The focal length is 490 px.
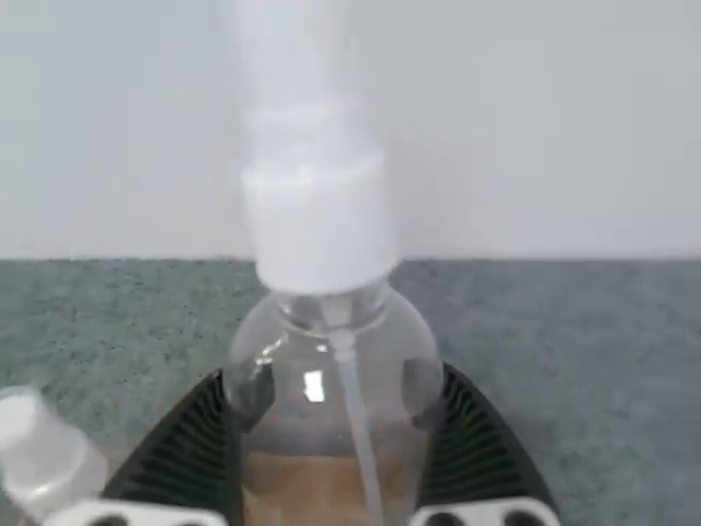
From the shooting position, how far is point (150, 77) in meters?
0.302

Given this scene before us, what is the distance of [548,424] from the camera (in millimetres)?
301

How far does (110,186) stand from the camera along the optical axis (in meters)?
0.367

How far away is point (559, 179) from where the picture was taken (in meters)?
0.378

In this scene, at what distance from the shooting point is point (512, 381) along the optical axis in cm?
32.5

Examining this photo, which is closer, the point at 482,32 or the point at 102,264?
the point at 482,32

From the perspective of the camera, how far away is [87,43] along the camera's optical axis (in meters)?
0.281

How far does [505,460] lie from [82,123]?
0.338 meters

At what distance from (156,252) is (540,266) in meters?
0.317

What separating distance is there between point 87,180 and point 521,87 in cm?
31.2

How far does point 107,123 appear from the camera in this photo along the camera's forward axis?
12.81 inches

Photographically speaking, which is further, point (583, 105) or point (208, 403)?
point (583, 105)

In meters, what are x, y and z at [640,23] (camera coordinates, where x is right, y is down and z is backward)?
(0.168, -0.144, -0.297)

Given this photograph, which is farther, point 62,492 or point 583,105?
point 583,105

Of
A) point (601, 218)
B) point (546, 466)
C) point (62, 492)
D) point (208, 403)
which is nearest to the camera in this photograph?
point (208, 403)

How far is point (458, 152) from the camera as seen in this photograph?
1.167 feet

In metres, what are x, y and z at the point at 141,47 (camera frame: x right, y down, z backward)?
(-0.126, -0.125, -0.287)

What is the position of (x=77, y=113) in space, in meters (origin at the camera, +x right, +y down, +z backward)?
(-0.181, -0.096, -0.317)

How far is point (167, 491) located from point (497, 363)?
0.287 m

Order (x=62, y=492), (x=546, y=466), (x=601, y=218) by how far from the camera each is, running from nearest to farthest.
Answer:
(x=62, y=492) → (x=546, y=466) → (x=601, y=218)

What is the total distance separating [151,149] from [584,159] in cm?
31.2

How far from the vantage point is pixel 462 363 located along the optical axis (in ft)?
1.098

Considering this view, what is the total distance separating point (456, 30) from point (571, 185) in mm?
159
